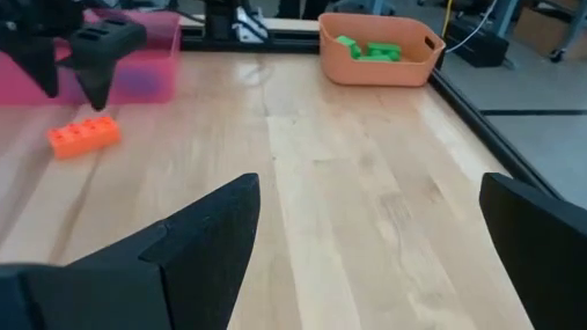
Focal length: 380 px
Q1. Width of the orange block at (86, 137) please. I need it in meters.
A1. 0.033 m

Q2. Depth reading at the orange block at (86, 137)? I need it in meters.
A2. 0.399 m

